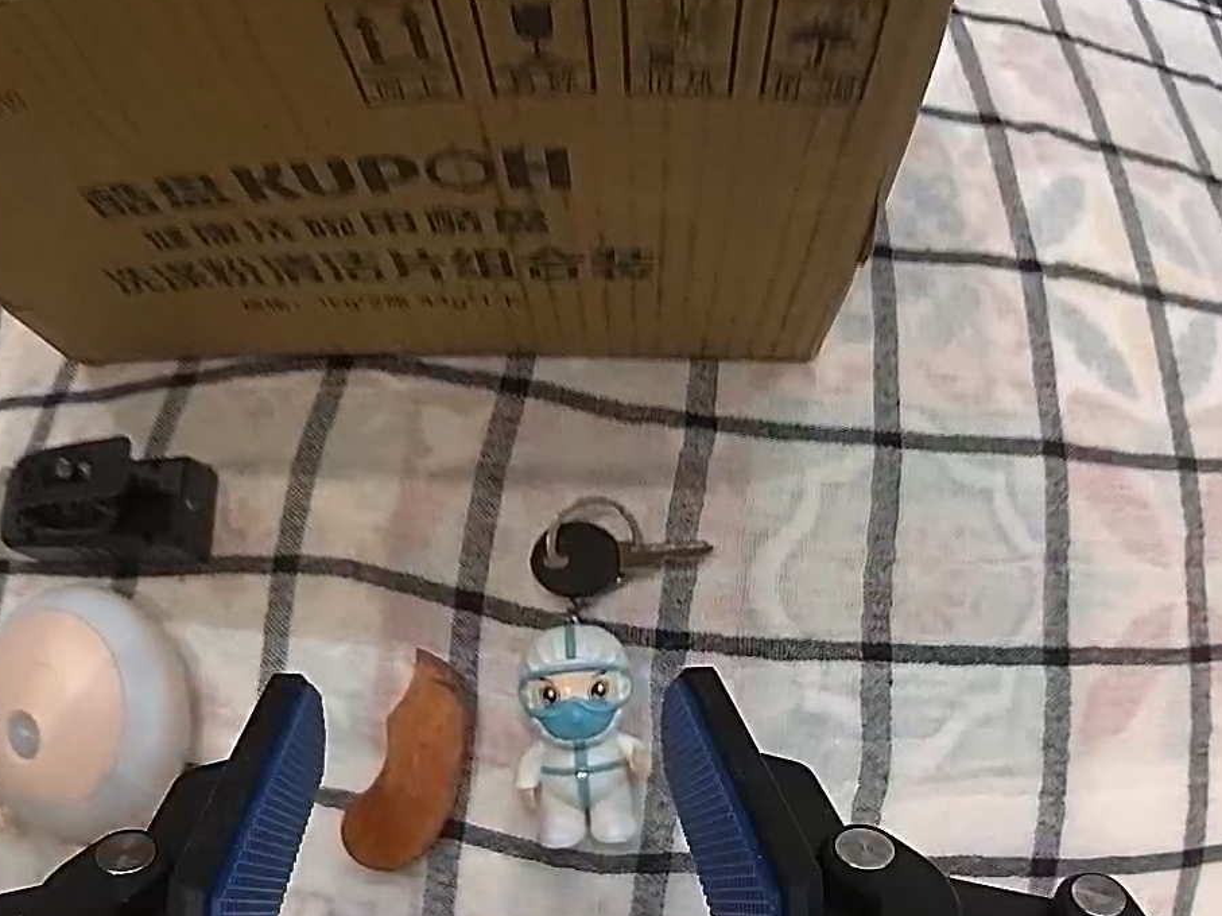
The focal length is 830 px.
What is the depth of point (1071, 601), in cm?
18.4
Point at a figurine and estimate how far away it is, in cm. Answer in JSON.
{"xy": [577, 775], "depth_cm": 17.7}
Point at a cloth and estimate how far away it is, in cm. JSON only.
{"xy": [1131, 544], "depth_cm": 18.4}
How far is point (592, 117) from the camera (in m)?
0.13
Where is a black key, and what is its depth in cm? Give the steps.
Pixel: (584, 569)
Edge pixels: (536, 540), (618, 581)
Size in pixels = sqrt((618 - 536)^2 + (581 - 540)^2) = 92 px
Real size ≈ 2.3 cm
Depth = focal length * real size / size in pixels = 830 * 2.3 / 92 = 20.7 cm
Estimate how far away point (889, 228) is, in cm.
22.5
